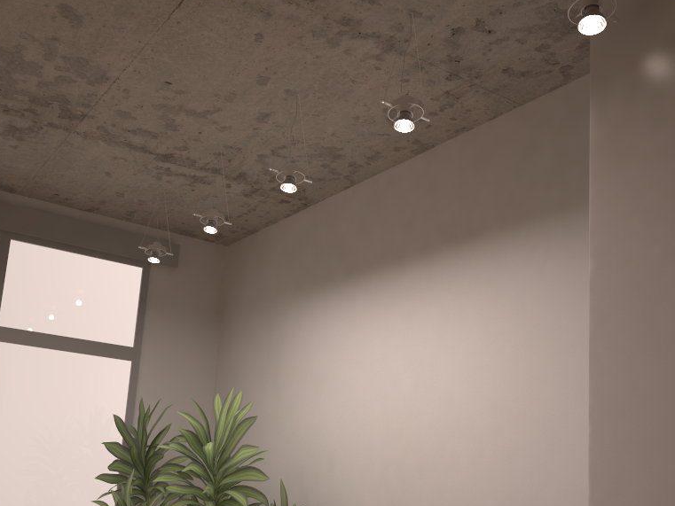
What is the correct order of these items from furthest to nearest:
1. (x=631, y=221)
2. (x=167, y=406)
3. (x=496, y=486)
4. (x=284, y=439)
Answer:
(x=167, y=406)
(x=284, y=439)
(x=496, y=486)
(x=631, y=221)

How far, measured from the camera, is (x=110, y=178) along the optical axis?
491 cm

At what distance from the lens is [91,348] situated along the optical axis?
5.33 metres

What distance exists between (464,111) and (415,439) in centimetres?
159

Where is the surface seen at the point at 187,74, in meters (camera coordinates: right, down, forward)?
(-0.68, -0.80, 3.63)

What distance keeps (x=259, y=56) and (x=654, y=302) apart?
2046mm

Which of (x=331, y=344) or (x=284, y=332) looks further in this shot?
(x=284, y=332)

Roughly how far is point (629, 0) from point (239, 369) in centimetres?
382

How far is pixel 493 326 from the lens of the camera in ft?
11.6

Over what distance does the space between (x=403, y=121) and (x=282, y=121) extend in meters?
1.24

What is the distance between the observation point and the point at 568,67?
3378 mm

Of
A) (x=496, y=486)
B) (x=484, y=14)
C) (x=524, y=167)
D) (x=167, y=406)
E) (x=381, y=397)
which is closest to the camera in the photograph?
(x=484, y=14)

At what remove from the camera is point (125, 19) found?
10.6 ft

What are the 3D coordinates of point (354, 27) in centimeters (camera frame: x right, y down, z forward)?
(7, -88, 319)

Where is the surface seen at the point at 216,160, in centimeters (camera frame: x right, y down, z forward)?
(-69, -52, 454)

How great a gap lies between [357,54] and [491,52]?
548 millimetres

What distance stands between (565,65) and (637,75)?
1116 mm

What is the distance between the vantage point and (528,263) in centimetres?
344

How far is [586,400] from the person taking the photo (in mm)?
3010

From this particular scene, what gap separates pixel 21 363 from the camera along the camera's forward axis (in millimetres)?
5055

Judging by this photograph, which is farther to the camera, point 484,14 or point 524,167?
point 524,167

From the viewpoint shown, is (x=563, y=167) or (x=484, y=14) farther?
(x=563, y=167)

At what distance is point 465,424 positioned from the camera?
3.52 m
